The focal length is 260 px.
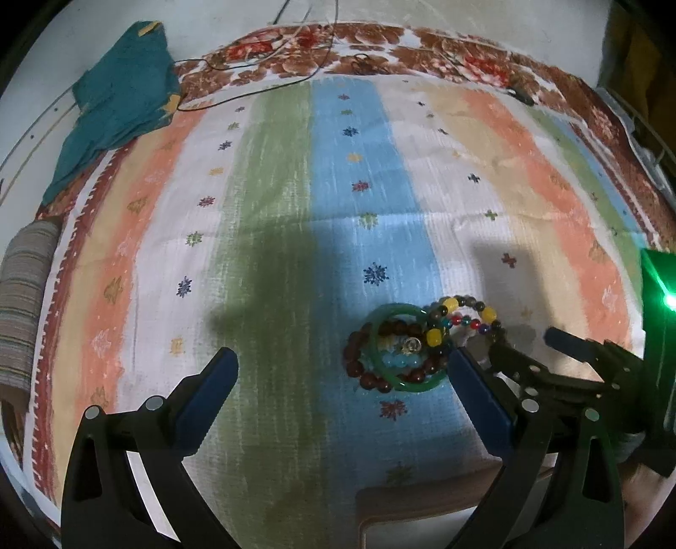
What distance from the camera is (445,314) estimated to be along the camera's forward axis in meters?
0.203

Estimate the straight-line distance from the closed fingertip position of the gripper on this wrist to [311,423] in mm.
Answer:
88

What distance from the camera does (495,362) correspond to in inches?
5.76

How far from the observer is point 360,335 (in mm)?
200

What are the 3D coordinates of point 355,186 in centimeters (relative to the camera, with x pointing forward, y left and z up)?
(27.6, -1.4, 10.2)

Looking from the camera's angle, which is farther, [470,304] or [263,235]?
[263,235]

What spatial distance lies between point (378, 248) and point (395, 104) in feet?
0.992

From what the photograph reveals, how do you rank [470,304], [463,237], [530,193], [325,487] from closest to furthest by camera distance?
[325,487] → [470,304] → [463,237] → [530,193]

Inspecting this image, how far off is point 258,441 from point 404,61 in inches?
29.48

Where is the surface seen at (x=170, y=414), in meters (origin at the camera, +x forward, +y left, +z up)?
(0.061, 0.055, -0.043)

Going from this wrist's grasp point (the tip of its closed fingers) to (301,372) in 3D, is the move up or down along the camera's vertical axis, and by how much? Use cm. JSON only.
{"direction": "down", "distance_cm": 3.8}

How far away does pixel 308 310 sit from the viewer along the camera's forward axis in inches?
8.47

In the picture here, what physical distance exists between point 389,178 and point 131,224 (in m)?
0.348

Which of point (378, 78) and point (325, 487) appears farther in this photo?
point (378, 78)

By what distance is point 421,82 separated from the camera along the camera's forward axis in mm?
419

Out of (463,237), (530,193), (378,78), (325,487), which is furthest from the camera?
(378,78)

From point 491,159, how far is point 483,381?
0.348 meters

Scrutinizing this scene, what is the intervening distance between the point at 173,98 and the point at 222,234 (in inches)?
20.38

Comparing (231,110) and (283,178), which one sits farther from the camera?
(231,110)

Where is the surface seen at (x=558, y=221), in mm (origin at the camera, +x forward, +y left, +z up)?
(252, -289, 77)

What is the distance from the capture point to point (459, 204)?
0.259 meters

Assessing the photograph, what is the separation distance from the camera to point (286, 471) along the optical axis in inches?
5.99

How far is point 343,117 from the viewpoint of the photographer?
34.3 centimetres

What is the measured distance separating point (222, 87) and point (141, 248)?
0.453 metres

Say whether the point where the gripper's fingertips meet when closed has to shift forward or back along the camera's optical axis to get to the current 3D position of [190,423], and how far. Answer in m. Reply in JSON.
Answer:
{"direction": "back", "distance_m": 0.065}

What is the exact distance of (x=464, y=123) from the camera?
346 mm

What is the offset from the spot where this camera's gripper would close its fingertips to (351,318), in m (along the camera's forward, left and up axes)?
(0.082, -0.008, 0.002)
